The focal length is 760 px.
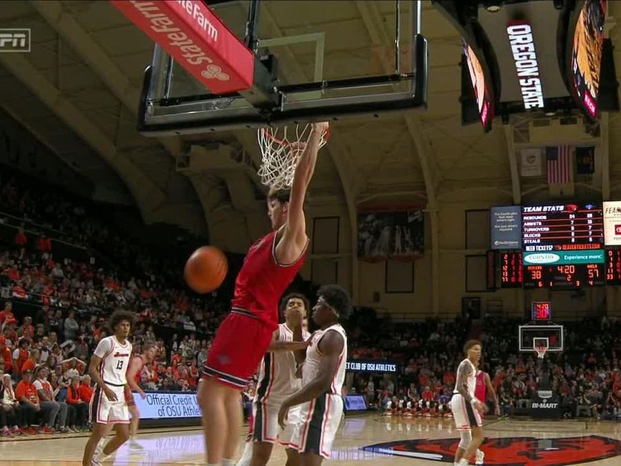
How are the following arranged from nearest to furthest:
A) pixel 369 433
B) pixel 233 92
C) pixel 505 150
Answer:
pixel 233 92 → pixel 369 433 → pixel 505 150

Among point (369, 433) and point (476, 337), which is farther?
point (476, 337)

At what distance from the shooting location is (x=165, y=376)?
1719cm

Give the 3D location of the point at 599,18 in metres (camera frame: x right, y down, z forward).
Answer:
(3.73, -2.75, 9.65)

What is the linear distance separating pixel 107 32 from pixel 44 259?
658 centimetres

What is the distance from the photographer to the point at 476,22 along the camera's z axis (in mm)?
7594

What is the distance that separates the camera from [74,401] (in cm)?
1402

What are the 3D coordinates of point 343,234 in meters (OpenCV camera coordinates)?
(1.40, 0.06, 31.49)

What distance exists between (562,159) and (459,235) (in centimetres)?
669

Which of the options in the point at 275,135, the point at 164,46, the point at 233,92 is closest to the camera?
the point at 164,46

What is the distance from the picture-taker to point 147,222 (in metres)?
30.6

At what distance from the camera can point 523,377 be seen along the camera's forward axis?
24553 mm

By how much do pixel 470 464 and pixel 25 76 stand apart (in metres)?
18.4

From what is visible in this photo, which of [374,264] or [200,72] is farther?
[374,264]

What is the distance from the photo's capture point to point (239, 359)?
157 inches

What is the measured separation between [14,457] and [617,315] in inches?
967

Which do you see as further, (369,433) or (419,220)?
(419,220)

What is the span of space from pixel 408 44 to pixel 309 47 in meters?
0.98

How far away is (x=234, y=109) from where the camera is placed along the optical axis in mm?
6070

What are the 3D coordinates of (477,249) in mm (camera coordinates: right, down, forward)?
(6702, 663, 30156)

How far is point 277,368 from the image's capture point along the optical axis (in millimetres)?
5196

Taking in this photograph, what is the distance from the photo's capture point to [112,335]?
8407 mm

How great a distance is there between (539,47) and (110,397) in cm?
614
